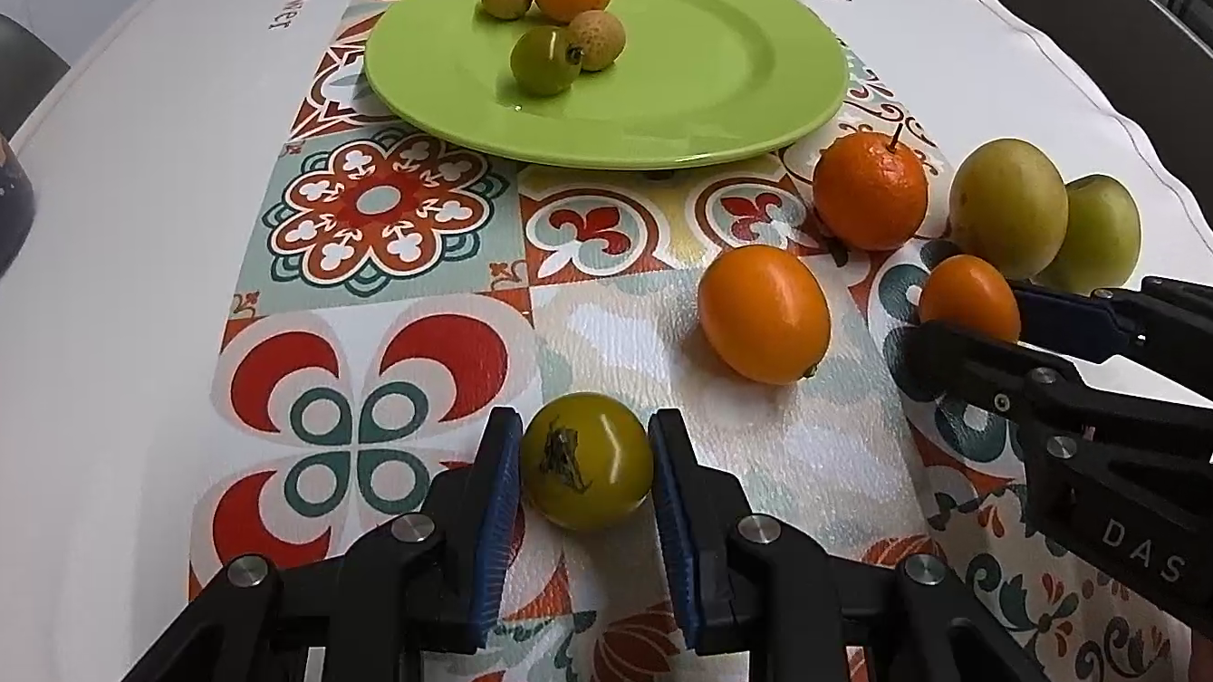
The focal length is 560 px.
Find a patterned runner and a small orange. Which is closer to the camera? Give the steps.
Patterned runner: at (462, 283), depth ≈ 16.4 cm
Small orange: at (764, 316), depth ≈ 12.6 cm
Depths: 12.6 < 16.4
Closer to the camera: small orange
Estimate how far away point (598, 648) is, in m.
0.103
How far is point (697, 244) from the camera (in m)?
0.175
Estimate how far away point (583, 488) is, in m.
0.104
